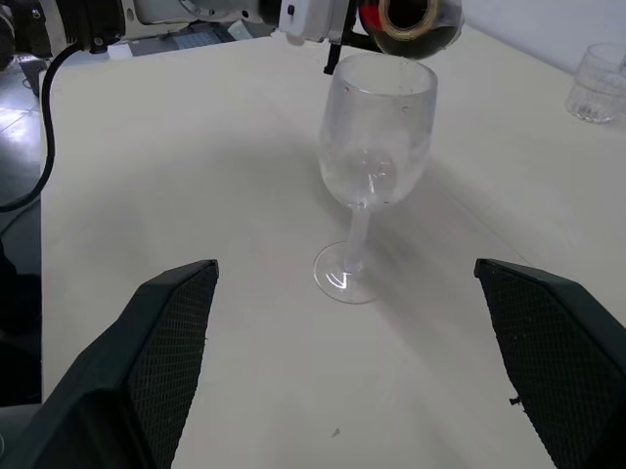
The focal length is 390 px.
Q1. Farther one, the spot at (175, 350) or the spot at (366, 336)?
A1. The spot at (366, 336)

Q2. What is the Euclidean distance between the spot at (455, 227) and the spot at (565, 412)? Roughly is fine.
A2. 331 millimeters

Q3. Which one is more distant from the lens: the spot at (455, 227) or the spot at (530, 371)?
A3. The spot at (455, 227)

Q4. From the camera, how far is the spot at (548, 376)? Roughly is fine.
A4. 74 millimeters

